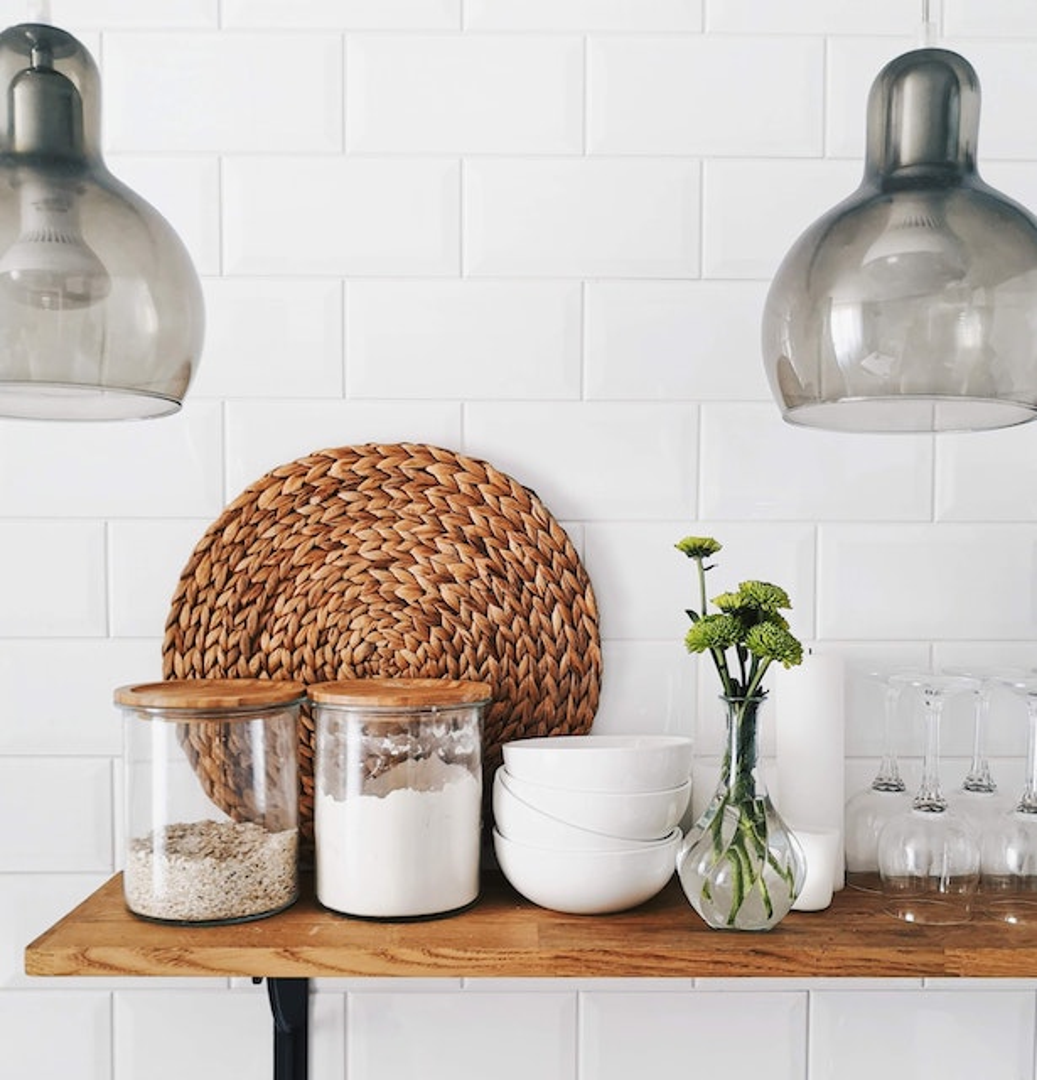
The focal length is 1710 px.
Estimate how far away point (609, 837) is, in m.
1.304
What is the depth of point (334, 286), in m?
1.479
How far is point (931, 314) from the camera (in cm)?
106.7
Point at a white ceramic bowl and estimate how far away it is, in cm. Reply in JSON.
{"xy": [601, 761], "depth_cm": 130.7}
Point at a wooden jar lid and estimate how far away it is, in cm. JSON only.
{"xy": [211, 694], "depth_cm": 131.4}
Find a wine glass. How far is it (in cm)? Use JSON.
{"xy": [929, 827], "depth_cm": 134.2}
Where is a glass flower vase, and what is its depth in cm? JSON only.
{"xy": [741, 839], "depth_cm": 128.6}
